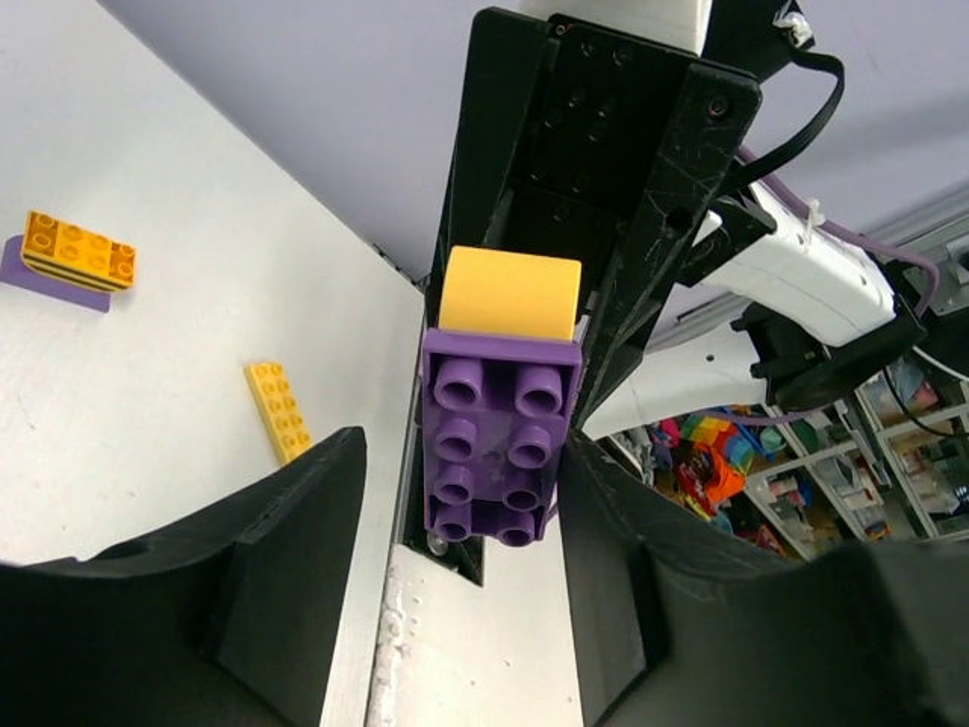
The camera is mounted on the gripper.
Question: Pick the item nearer the photo's right edge: the yellow brick at column 277, row 409 or the purple brick at column 495, row 436?
Answer: the purple brick

Question: After releasing the purple brick at column 495, row 436, which way in the camera image should the wrist move to get to the yellow brick at column 277, row 409, left or right?
Answer: left

